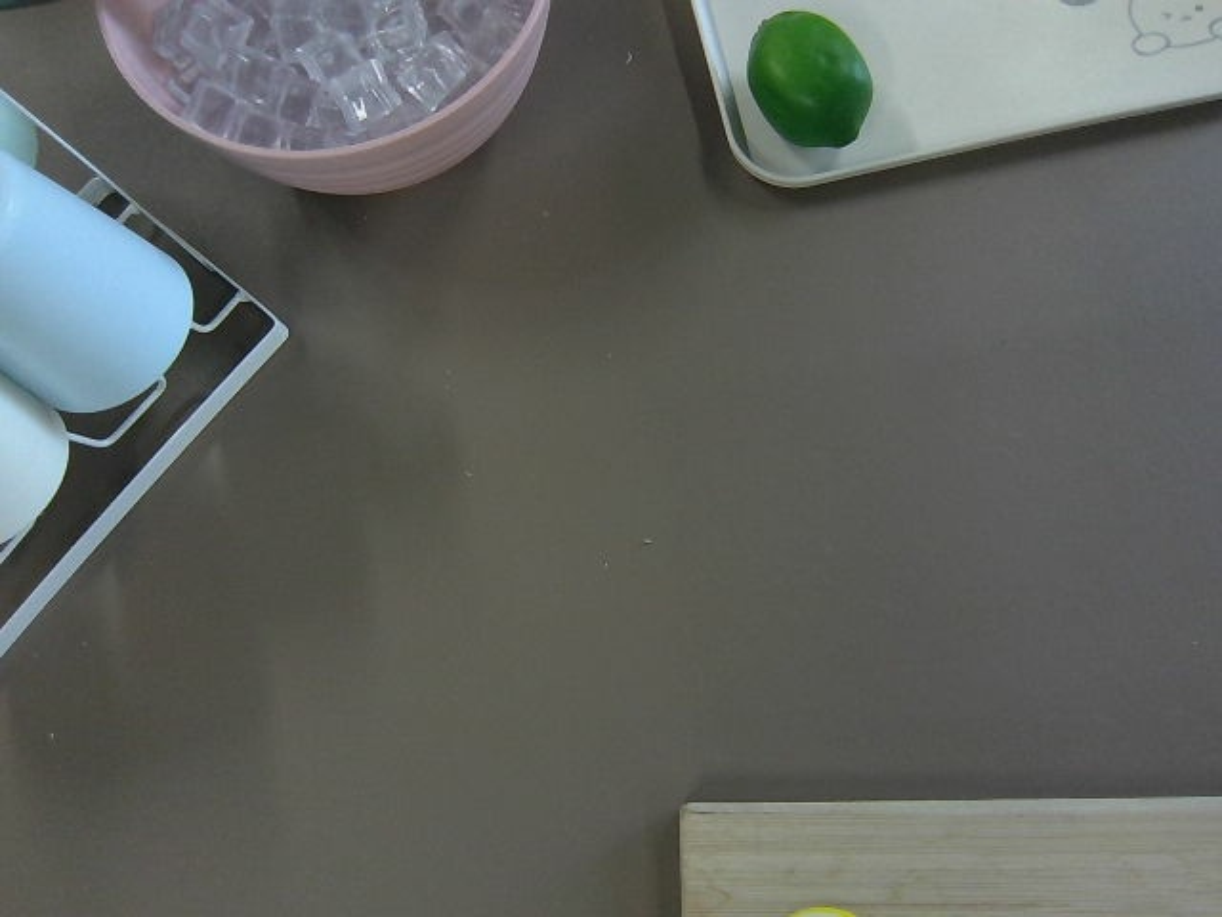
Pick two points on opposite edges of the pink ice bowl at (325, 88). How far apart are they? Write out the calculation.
Actual size ≈ 15.4 cm
Edges: (138, 97), (520, 97)
Size in pixels = 520 - 138 = 382 px
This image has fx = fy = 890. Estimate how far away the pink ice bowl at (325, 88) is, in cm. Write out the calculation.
Depth = focal length · actual size / size in pixels = 890 · 15.4 / 382 = 35.9 cm
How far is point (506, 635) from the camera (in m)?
0.401
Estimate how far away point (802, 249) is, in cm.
43.3
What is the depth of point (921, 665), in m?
0.393
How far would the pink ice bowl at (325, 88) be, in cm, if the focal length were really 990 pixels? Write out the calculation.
Depth = focal length · actual size / size in pixels = 990 · 15.4 / 382 = 39.9 cm
